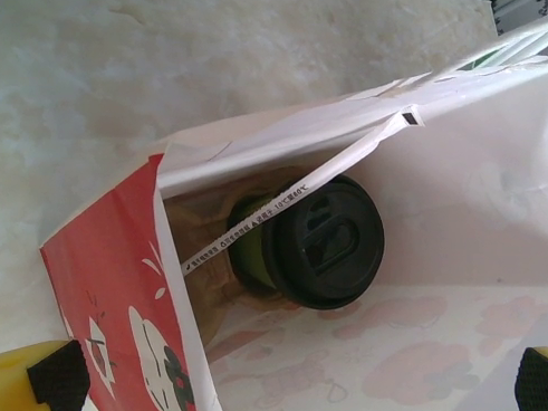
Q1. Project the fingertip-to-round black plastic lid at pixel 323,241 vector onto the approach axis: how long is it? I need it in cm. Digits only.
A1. 16.1

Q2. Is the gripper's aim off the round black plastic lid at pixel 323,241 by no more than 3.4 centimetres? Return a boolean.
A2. False

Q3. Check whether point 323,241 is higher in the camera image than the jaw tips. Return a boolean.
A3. True

